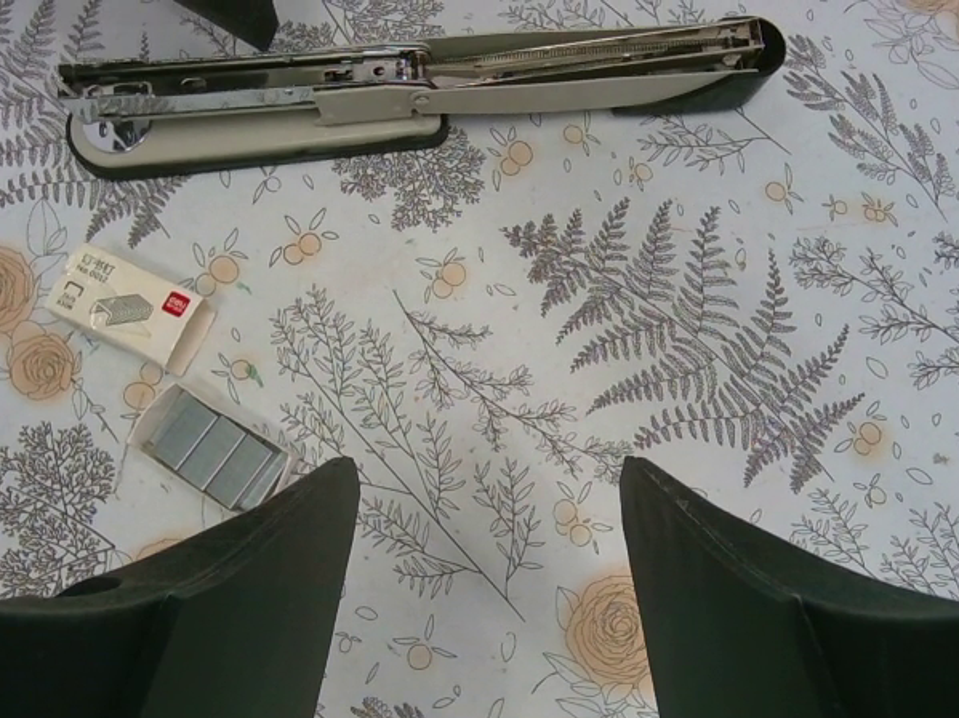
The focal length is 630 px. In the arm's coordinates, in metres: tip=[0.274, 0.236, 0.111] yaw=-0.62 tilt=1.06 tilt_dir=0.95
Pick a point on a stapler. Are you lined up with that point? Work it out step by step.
Stapler: at (189, 115)
Where the gripper would land if lowered vertically: (492, 485)
Offset right in the image: about -0.123 m
Offset up in the image: about 0.148 m
Image right, in the arm's axes = (cos(yaw), sin(yaw)) = (cos(-0.62), sin(-0.62)) = (0.814, -0.581)
Image up, in the arm's axes = (-sin(yaw), cos(yaw)) = (0.581, 0.814)
Move = offset right * image right + offset up * image up = -0.123 * (0.814, -0.581) + 0.148 * (0.581, 0.814) = (-0.014, 0.192) m
Goal = tip + move = (0.274, 0.236) + (-0.014, 0.192) = (0.260, 0.428) m
Distance to move = sqrt((-0.014)^2 + 0.192^2) = 0.193 m
Lined up (within 0.02 m)? 0.193 >= 0.02, so no
